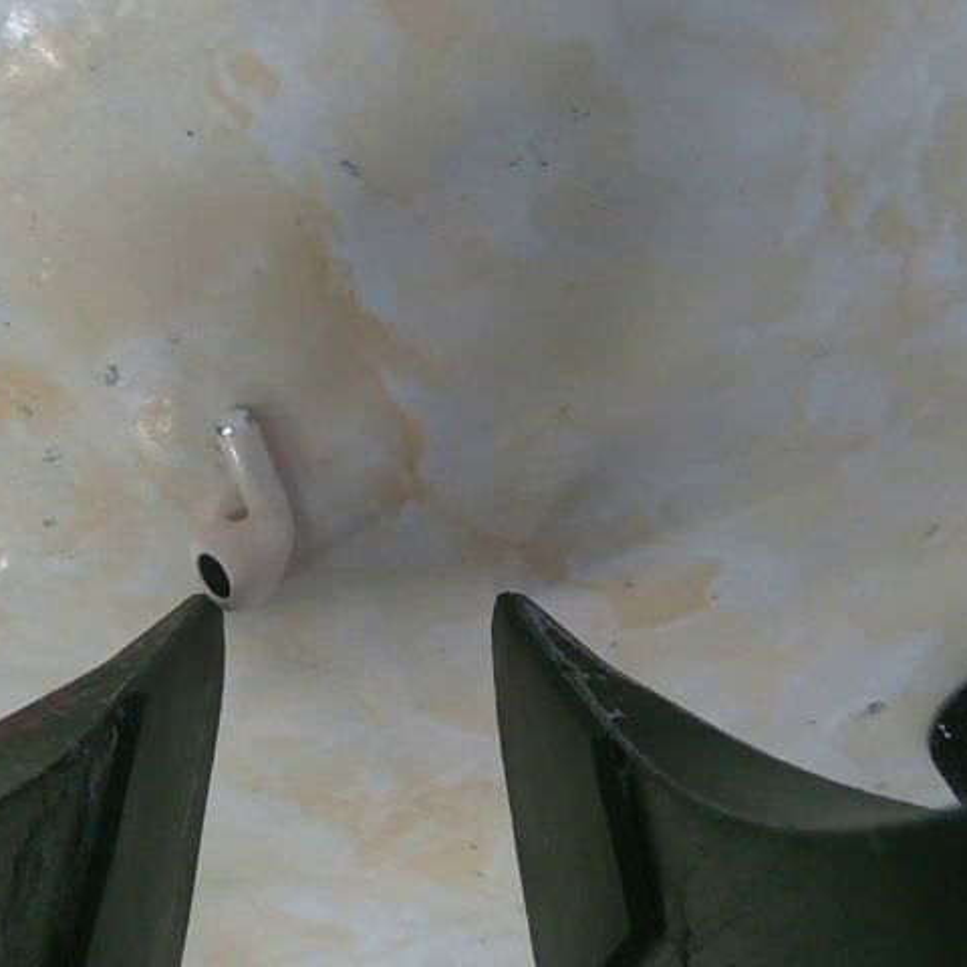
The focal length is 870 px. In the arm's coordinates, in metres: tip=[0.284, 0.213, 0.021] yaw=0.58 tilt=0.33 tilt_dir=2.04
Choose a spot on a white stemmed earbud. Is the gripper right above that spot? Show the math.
White stemmed earbud: pixel (240, 548)
Where the gripper would land: (357, 587)
Error right in the image ≈ -0.020 m
Error up in the image ≈ 0.010 m
Image right, in the arm's axes = (cos(yaw), sin(yaw)) = (cos(0.58), sin(0.58)) = (0.836, 0.548)
Image up, in the arm's axes = (-sin(yaw), cos(yaw)) = (-0.548, 0.836)
Move = error right × image right + error up × image up = -0.020 × (0.836, 0.548) + 0.010 × (-0.548, 0.836) = (-0.022, -0.003) m
Goal = tip + move = (0.284, 0.213) + (-0.022, -0.003) = (0.262, 0.210) m
Distance to move = √((-0.022)² + (-0.003)²) = 0.022 m
Lined up (within 0.02 m)? 0.022 ≥ 0.02, so no
